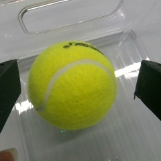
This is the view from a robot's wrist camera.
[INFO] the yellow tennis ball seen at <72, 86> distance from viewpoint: 0.083 m
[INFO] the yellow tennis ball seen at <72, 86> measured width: 0.059 m
